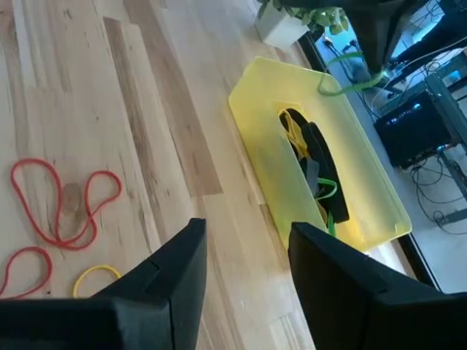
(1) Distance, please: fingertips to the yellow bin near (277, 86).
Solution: About 37.3 cm straight-line.
